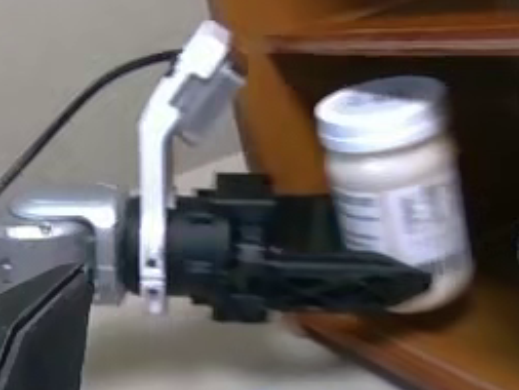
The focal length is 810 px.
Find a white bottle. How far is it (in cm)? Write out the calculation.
Pixel: (390, 150)
Edges: (376, 81), (418, 310)
Apparent span = sqrt((418 - 376)**2 + (310 - 81)**2) = 233 px
True span ~ 10.7 cm
Distance from the camera = focal length * true span / apparent span = 810 * 10.7 / 233 = 37.2 cm
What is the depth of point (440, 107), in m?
0.352
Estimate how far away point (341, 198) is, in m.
0.369
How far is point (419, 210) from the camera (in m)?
0.356
